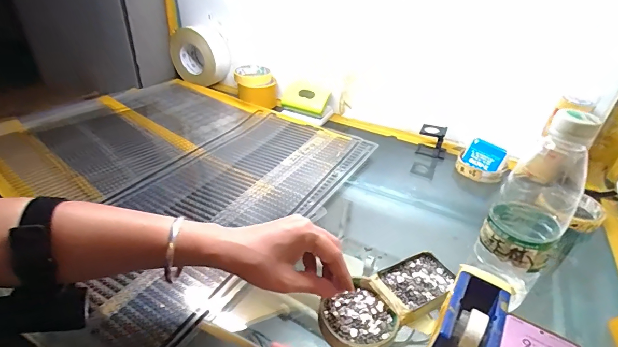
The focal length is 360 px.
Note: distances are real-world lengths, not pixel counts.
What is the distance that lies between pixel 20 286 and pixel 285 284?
0.219m

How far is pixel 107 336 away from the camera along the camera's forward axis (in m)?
0.340

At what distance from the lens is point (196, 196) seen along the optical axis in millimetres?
542

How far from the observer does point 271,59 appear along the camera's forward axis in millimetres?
1035

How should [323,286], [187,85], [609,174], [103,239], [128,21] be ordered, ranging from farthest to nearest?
[128,21] → [187,85] → [609,174] → [323,286] → [103,239]

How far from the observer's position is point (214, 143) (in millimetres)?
679

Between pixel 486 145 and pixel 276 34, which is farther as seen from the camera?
pixel 276 34

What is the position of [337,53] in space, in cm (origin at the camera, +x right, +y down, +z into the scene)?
(9.0, -37.5, 111.0)

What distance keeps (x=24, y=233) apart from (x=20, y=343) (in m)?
0.212

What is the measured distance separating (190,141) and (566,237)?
2.555ft

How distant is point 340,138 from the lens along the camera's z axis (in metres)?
0.697

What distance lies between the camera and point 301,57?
1080 millimetres

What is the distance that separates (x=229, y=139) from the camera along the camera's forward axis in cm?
70.1

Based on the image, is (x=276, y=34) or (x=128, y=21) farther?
(x=128, y=21)

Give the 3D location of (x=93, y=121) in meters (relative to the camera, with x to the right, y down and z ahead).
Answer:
(-0.455, -0.110, 0.751)

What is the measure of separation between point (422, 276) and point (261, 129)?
44.4 centimetres

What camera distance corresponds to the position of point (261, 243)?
1.052 ft

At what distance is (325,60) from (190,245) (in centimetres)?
91.9

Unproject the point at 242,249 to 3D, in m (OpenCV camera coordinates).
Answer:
(-0.058, 0.067, 0.313)

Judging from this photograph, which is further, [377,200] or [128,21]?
[128,21]

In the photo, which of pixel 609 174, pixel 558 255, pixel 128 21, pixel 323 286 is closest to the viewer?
pixel 323 286

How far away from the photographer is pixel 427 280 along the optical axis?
414mm

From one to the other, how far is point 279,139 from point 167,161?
210 millimetres
